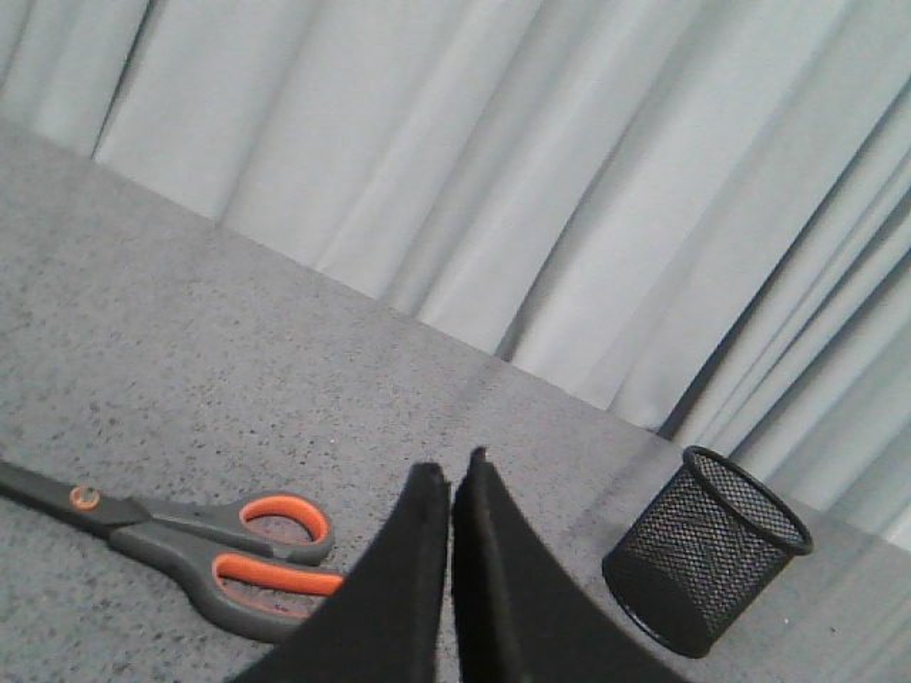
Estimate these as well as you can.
Q: Does the scissors at (204, 547) lie closer than 0.12 m to the tips of the claw? (Y/N)
A: N.
